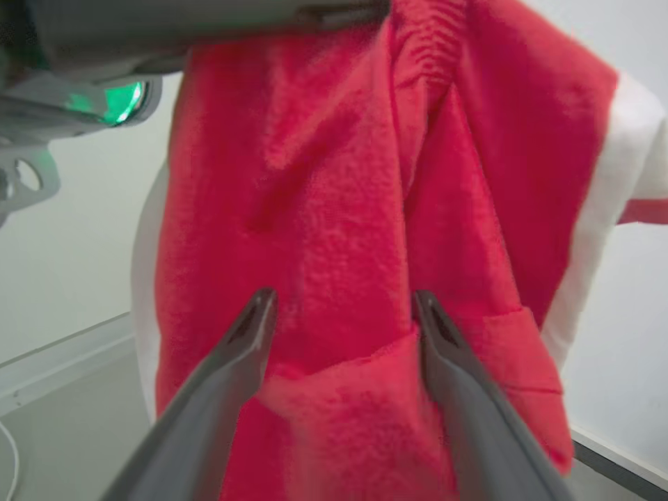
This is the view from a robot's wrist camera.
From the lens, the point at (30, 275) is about 52.4 cm away.
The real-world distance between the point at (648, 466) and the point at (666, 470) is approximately 2.6 cm.
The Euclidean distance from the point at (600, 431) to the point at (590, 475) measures 8.4 cm.
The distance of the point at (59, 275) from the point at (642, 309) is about 90.3 cm.
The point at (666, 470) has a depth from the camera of 48.7 cm.
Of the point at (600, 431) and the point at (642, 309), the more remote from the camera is the point at (600, 431).
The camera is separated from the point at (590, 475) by 54.9 cm.
